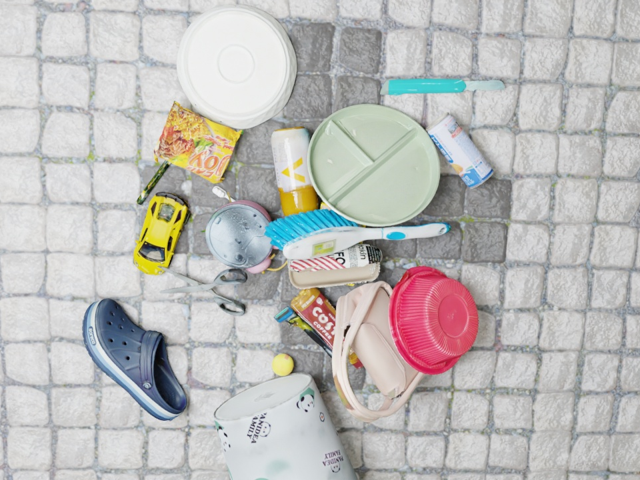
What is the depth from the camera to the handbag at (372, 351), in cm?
103.5
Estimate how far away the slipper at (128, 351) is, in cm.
107.4
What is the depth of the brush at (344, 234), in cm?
104.1
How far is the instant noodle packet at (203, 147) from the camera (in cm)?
104.3
